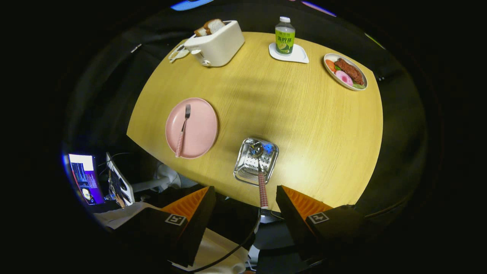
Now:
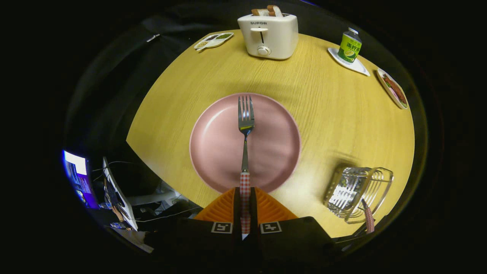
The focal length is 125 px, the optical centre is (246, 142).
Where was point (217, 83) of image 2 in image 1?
[181, 90]
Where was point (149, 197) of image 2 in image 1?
[147, 183]
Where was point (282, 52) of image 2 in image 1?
[220, 61]
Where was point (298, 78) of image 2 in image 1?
[229, 80]
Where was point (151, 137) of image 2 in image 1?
[145, 128]
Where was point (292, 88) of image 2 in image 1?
[223, 88]
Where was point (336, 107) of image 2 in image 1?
[253, 97]
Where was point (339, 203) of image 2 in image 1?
[247, 164]
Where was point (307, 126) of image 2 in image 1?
[228, 113]
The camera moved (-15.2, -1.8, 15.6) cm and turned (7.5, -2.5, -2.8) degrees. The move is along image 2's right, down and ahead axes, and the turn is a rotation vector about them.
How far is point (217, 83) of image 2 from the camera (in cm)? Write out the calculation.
Same point in image 1: (181, 90)
Lens distortion: too large to triangulate
Depth by eye ≈ 27.9 cm
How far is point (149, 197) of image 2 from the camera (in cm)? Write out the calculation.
Same point in image 1: (147, 183)
Lens distortion: too large to triangulate
Depth by eye ≈ 78.1 cm
